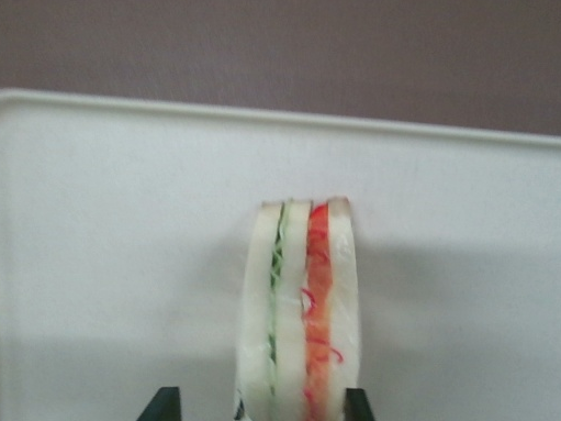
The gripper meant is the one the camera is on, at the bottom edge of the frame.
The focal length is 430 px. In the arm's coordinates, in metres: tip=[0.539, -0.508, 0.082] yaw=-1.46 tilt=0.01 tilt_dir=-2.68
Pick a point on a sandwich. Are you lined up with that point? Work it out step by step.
Sandwich: at (299, 373)
Where the gripper would land: (265, 400)
Error right in the image ≈ 0.013 m
Error up in the image ≈ 0.012 m
Image right, in the arm's axes = (cos(yaw), sin(yaw)) = (cos(-1.46), sin(-1.46)) = (0.111, -0.994)
Image up, in the arm's axes = (-sin(yaw), cos(yaw)) = (0.994, 0.111)
Move = error right × image right + error up × image up = 0.013 × (0.111, -0.994) + 0.012 × (0.994, 0.111) = (0.013, -0.012) m
Target = tip + move = (0.539, -0.508) + (0.013, -0.012) = (0.552, -0.520) m
Length of the move = √(0.013² + (-0.012)²) = 0.018 m
Lined up (within 0.02 m)? 0.018 < 0.02, so yes
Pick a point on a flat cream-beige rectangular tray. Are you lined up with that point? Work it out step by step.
Flat cream-beige rectangular tray: at (85, 241)
Where the gripper would land: (265, 400)
Error right in the image ≈ -0.098 m
Error up in the image ≈ 0.056 m
Image right, in the arm's axes = (cos(yaw), sin(yaw)) = (cos(-1.46), sin(-1.46)) = (0.111, -0.994)
Image up, in the arm's axes = (-sin(yaw), cos(yaw)) = (0.994, 0.111)
Move = error right × image right + error up × image up = -0.098 × (0.111, -0.994) + 0.056 × (0.994, 0.111) = (0.045, 0.104) m
Target = tip + move = (0.539, -0.508) + (0.045, 0.104) = (0.584, -0.404) m
Length of the move = √(0.045² + 0.104²) = 0.113 m
Lined up (within 0.02 m)? 0.113 ≥ 0.02, so no
